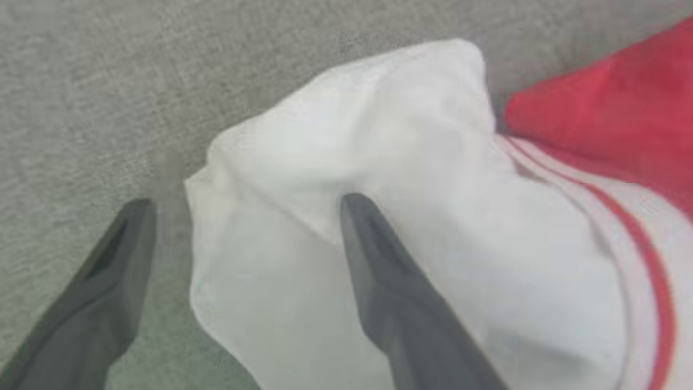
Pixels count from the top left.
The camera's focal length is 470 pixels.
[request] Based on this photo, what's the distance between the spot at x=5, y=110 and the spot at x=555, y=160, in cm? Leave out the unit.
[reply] 14.0
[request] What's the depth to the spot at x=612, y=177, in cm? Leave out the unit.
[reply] 11.5
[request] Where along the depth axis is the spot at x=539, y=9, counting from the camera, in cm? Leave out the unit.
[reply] 15.3
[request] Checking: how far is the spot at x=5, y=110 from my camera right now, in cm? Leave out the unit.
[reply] 11.0
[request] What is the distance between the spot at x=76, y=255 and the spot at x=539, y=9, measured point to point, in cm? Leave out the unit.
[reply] 15.4
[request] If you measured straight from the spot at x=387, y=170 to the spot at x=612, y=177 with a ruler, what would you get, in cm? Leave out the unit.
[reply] 5.2
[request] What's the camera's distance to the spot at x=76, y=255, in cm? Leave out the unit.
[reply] 11.0
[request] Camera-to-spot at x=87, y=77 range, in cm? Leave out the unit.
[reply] 11.7
